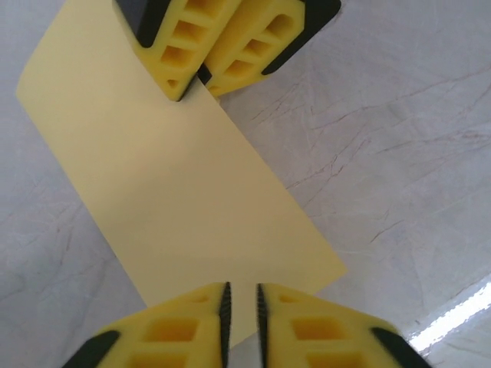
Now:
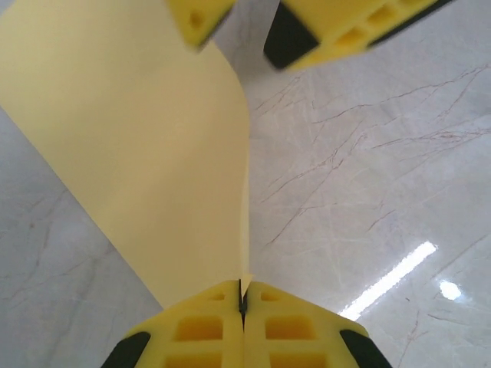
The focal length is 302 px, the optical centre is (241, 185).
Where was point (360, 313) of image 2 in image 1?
hidden
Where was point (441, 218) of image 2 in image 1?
[461, 230]
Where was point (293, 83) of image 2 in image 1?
[291, 90]
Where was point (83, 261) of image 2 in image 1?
[96, 263]
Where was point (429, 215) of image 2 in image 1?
[445, 227]
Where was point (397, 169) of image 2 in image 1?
[407, 174]
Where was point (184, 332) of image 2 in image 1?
on the gripper
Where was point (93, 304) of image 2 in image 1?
[102, 302]
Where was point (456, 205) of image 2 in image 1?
[482, 215]
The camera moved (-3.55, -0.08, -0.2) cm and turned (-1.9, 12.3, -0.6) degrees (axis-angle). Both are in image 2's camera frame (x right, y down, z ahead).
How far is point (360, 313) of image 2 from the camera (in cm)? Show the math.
Match in image 1: hidden, so can't triangulate
Depth by eye ≈ 14.5 cm
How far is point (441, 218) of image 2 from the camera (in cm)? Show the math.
Match in image 1: (461, 230)
Lens distortion: small
With the camera's turn undone = (461, 230) rotated by (1.9, -12.3, 0.6) degrees = (373, 217)
Disparity in x = 373 - 441 = -68 px
Pixels from centre = 373 - 241 = 132 px
Depth = (focal length × move right - pixels from centre × move ahead) / disparity = (302 × (-3.55) - 132 × (-0.2)) / (-68) = (-1072.1 - (-26.4)) / (-68) = -1045.7 / (-68) = 15.4 cm
